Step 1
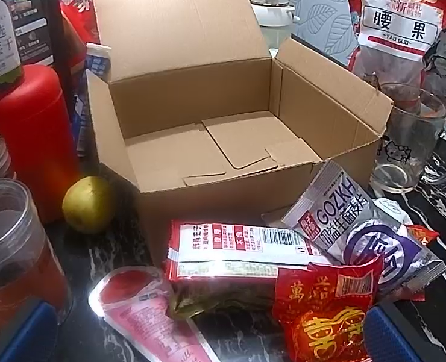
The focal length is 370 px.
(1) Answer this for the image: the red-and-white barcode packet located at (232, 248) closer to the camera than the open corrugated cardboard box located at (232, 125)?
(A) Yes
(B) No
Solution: (A)
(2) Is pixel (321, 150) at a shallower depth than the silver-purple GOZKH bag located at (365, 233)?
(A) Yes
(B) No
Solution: (B)
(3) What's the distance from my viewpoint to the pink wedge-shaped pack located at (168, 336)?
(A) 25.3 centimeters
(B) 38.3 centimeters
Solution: (A)
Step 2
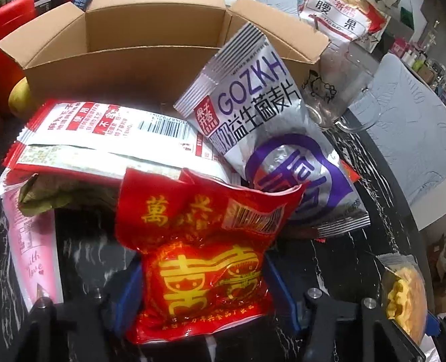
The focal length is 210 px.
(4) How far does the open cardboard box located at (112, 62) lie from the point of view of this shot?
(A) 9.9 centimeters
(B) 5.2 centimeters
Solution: (A)
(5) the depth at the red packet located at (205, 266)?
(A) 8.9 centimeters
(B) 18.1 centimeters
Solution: (A)
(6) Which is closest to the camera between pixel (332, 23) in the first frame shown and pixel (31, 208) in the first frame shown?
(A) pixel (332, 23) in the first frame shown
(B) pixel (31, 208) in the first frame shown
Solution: (B)
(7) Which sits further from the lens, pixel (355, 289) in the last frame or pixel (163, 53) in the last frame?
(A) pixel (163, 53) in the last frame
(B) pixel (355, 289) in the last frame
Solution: (B)
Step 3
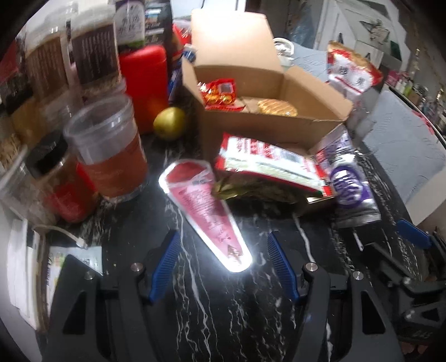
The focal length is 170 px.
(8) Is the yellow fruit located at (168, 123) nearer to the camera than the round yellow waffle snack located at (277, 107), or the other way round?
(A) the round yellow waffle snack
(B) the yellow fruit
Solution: (B)
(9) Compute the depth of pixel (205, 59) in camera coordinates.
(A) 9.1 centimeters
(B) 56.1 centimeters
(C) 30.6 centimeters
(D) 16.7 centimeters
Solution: (C)
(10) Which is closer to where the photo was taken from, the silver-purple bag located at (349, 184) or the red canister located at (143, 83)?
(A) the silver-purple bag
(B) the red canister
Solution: (A)
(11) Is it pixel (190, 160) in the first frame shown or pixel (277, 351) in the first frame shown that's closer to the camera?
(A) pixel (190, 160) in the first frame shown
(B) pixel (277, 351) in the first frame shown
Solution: (B)
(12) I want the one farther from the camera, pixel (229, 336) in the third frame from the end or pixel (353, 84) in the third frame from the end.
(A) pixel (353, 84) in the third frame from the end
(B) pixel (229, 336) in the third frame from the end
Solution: (A)
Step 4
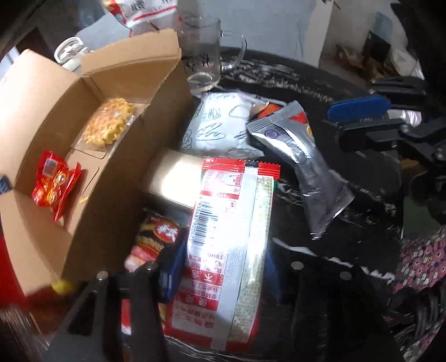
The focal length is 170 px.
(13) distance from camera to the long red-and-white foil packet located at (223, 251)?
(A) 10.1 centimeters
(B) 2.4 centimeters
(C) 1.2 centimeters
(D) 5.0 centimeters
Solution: (A)
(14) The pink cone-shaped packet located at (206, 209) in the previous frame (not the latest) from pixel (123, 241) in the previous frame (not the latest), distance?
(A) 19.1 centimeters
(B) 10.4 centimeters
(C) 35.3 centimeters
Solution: (B)
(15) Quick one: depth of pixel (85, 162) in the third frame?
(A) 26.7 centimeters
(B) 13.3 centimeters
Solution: (B)
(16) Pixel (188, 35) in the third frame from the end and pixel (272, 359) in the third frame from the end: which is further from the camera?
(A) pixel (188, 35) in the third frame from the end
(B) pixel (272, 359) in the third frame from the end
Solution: (A)
